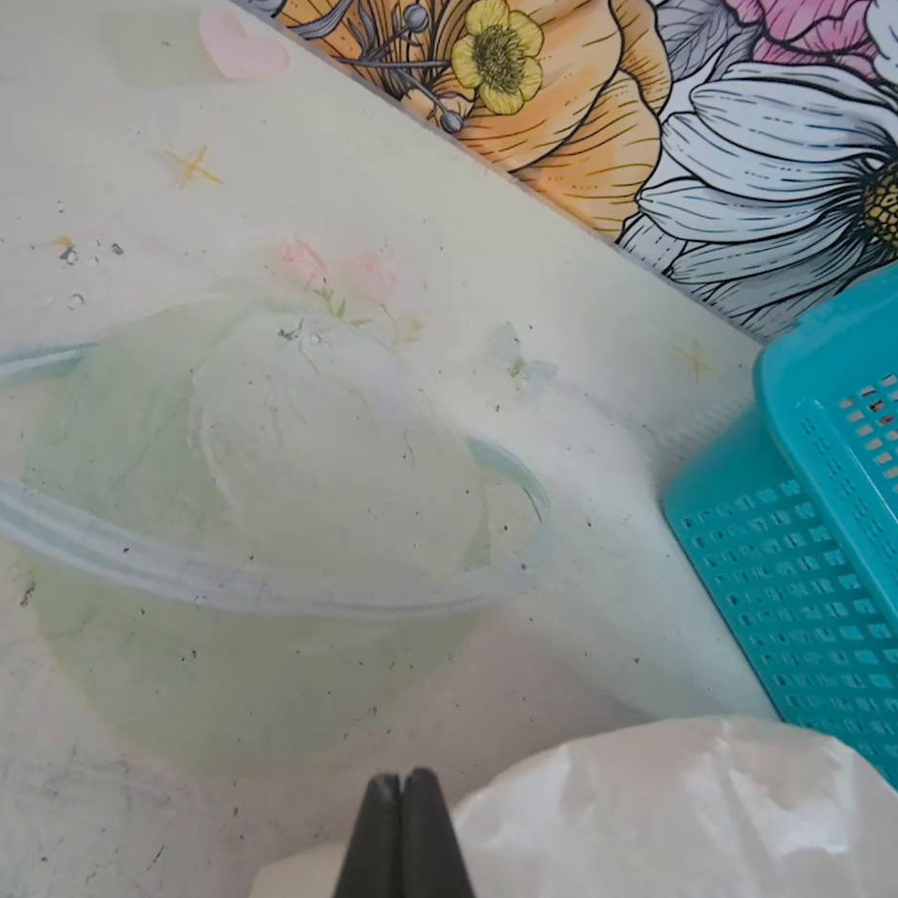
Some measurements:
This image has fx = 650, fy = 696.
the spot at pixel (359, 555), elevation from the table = 0 mm
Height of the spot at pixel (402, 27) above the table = 23 mm
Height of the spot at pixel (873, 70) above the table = 147 mm
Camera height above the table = 259 mm
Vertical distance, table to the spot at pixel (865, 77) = 143 mm
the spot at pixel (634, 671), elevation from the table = 0 mm
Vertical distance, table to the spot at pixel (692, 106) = 82 mm
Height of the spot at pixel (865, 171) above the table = 109 mm
